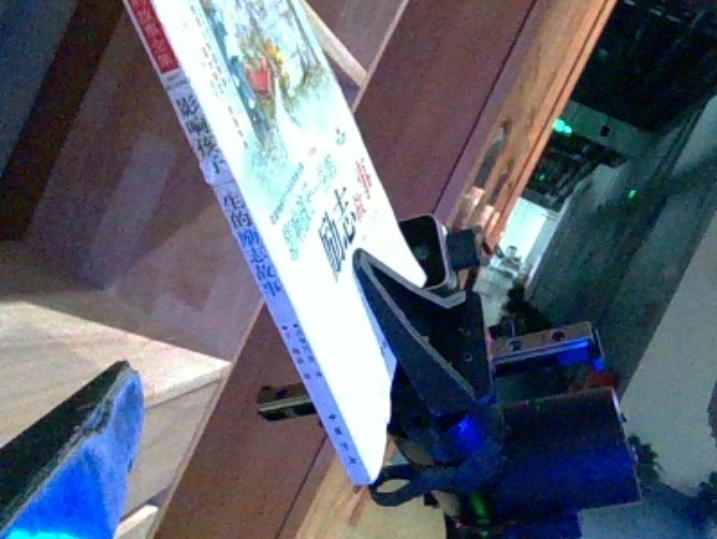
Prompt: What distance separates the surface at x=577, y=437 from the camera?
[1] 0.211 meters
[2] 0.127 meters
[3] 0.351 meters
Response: [3] 0.351 meters

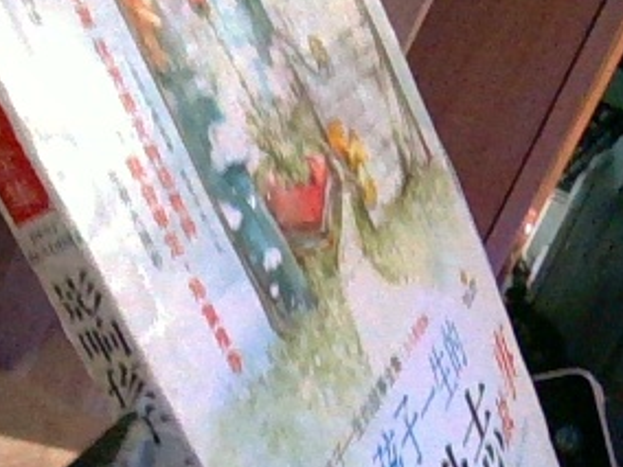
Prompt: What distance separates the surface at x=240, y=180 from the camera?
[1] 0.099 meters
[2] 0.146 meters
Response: [2] 0.146 meters

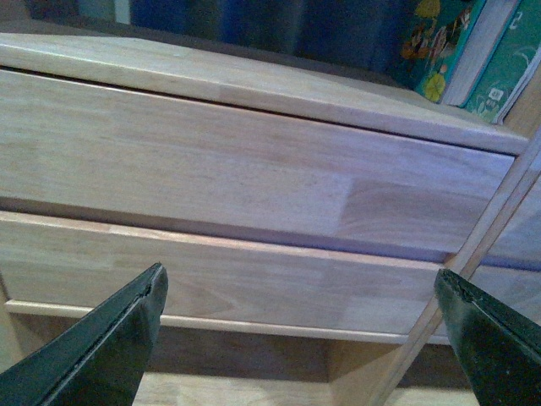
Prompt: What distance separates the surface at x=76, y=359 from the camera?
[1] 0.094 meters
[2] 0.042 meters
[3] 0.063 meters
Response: [3] 0.063 meters

